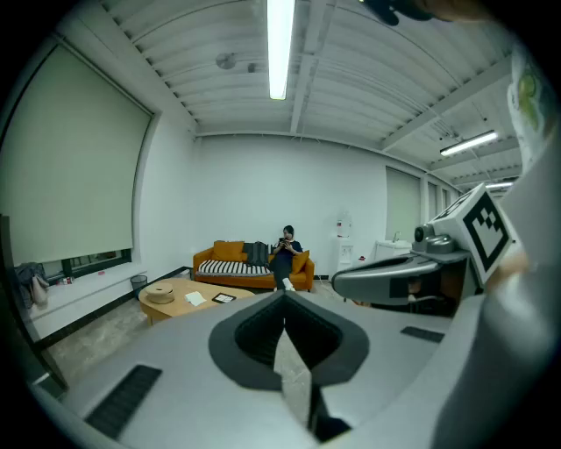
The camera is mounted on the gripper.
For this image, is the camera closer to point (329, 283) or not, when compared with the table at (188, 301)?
No

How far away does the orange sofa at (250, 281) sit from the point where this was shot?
160.6 centimetres

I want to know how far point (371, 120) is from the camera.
156.9 centimetres

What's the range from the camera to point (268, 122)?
200.7 centimetres

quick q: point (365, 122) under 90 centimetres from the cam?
No

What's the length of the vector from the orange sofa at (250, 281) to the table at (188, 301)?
92.0 centimetres

